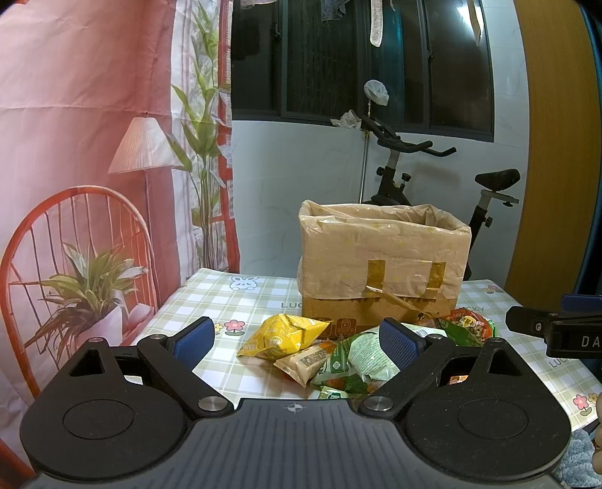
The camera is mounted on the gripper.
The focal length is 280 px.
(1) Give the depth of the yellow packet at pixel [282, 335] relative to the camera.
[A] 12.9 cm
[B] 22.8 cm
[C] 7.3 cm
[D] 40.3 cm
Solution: [D] 40.3 cm
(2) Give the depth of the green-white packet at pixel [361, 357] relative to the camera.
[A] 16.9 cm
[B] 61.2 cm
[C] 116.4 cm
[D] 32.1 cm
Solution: [D] 32.1 cm
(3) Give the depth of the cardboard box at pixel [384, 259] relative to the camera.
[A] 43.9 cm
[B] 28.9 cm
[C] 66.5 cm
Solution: [A] 43.9 cm
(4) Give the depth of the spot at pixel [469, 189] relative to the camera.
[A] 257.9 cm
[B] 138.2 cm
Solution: [B] 138.2 cm
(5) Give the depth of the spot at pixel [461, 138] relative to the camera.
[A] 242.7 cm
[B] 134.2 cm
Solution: [B] 134.2 cm
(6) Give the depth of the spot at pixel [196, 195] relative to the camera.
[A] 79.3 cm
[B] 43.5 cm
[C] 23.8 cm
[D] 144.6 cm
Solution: [A] 79.3 cm
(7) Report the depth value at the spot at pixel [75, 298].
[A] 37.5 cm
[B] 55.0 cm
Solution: [A] 37.5 cm
